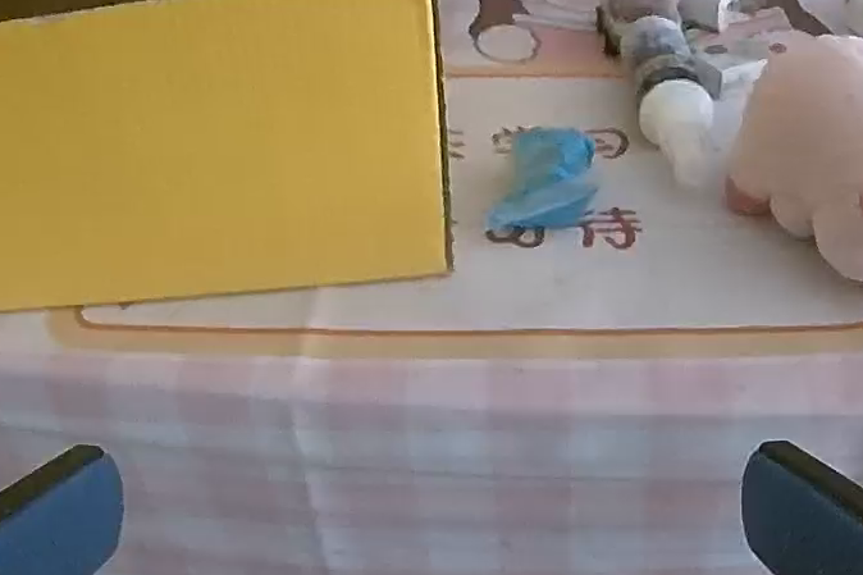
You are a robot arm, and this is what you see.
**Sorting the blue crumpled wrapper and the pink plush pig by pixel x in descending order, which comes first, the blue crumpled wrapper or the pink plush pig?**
the pink plush pig

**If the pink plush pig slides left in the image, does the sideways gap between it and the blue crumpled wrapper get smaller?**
yes

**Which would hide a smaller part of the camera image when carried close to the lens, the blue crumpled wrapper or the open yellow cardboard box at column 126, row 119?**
the blue crumpled wrapper

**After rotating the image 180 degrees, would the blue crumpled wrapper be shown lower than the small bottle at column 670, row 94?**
no

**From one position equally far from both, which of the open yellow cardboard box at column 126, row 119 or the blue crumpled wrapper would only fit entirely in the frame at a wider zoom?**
the open yellow cardboard box

